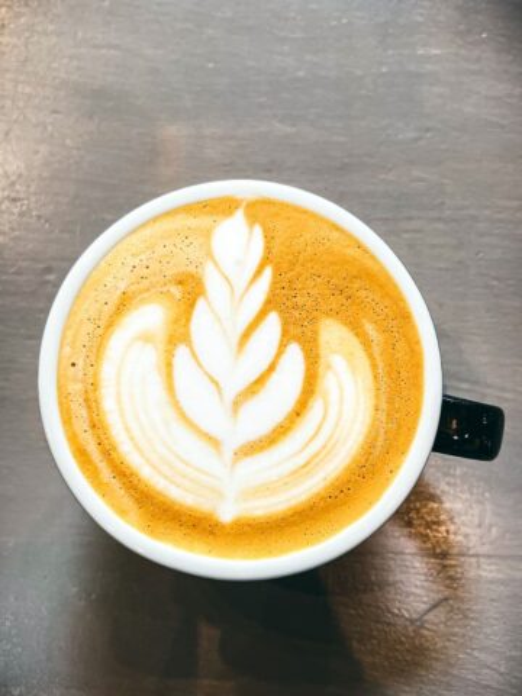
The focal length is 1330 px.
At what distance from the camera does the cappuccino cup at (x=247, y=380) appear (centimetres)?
Approximately 33.2 centimeters.
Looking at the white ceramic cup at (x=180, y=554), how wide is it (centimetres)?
Approximately 10.1 centimeters.
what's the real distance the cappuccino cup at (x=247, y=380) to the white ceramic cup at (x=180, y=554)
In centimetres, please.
Approximately 4.6 centimeters.
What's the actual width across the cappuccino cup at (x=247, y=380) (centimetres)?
Approximately 10.0 centimeters.
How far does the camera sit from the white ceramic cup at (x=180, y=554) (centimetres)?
Approximately 32.6 centimeters.
